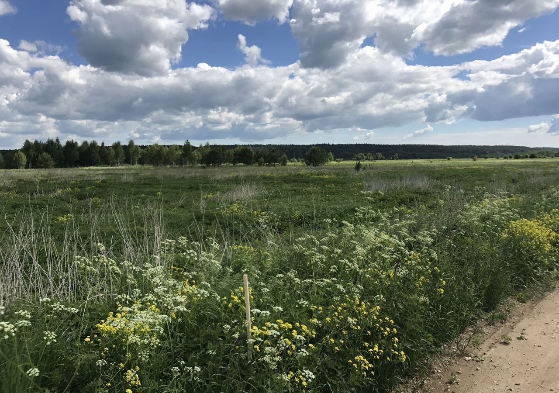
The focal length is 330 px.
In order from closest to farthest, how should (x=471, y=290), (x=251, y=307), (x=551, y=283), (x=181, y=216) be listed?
(x=251, y=307)
(x=471, y=290)
(x=551, y=283)
(x=181, y=216)

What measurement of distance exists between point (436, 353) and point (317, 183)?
68.8ft

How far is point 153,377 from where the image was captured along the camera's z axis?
2855 millimetres

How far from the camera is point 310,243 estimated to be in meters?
6.46

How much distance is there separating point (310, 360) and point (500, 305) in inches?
153

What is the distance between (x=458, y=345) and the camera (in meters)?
4.36

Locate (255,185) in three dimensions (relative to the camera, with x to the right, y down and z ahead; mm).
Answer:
(-1272, -562, 17531)

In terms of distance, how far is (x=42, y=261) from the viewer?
269 inches

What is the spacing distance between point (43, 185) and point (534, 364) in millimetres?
24874

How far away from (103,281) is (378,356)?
141 inches

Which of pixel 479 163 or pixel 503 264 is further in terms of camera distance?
pixel 479 163

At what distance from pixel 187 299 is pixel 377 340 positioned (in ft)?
7.45

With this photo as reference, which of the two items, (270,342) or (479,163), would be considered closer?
(270,342)

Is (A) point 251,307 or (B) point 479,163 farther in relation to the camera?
(B) point 479,163

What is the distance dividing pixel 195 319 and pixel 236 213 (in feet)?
25.8

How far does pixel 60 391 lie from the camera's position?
104 inches

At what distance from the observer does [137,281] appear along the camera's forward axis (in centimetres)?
464

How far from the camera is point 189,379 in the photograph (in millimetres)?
2932

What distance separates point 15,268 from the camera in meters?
4.89

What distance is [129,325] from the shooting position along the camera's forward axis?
290 centimetres

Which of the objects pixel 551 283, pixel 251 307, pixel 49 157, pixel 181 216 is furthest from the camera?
pixel 49 157

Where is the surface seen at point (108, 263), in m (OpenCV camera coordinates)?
(-2.34, 0.91, 4.56)

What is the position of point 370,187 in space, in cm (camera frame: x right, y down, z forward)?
(567, -56, 2091)
